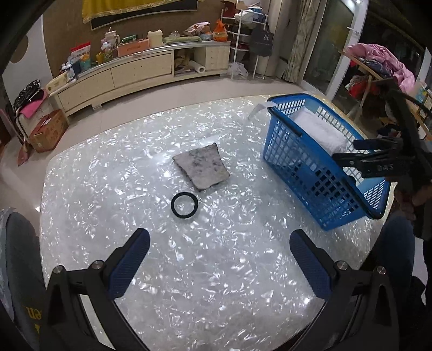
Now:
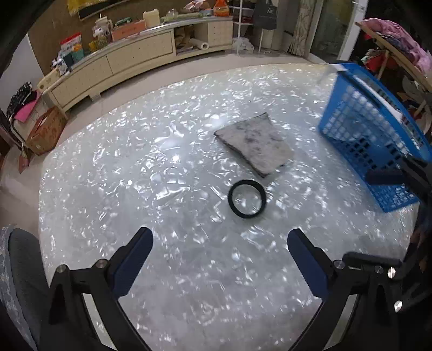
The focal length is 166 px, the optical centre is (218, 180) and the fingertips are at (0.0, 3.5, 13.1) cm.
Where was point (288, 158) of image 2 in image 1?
[223, 179]
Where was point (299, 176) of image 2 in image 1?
[231, 193]
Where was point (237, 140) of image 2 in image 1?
[186, 164]
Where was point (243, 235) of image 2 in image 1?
[178, 230]
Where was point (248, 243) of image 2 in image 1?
[180, 236]
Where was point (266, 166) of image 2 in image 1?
[202, 184]
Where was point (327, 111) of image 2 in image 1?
[266, 141]
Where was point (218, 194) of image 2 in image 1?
[166, 200]
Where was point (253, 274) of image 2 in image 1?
[180, 258]
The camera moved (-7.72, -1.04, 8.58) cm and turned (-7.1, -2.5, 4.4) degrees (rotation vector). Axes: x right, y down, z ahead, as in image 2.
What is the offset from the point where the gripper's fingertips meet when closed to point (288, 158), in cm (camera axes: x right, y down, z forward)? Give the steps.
In image 1: (223, 179)
Lens distortion: too large to triangulate
Depth ≈ 21.5 cm
Right of the camera ≈ 9.7 cm
Down from the camera ≈ -3.1 cm
Offset = (right, down, depth) - fingertips = (9.7, -3.1, 21.5) - (0.0, 3.5, 13.1) = (9.7, -6.6, 8.4) cm
Between the fingers? no
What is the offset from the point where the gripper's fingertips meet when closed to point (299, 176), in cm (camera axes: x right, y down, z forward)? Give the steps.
In image 1: (231, 193)
Lens distortion: too large to triangulate
Depth ≈ 21.4 cm
Right of the camera ≈ 11.3 cm
Down from the camera ≈ -0.5 cm
Offset = (right, down, depth) - fingertips = (11.3, -0.5, 21.4) - (0.0, 3.5, 13.1) = (11.3, -4.0, 8.3) cm
Between the fingers? no
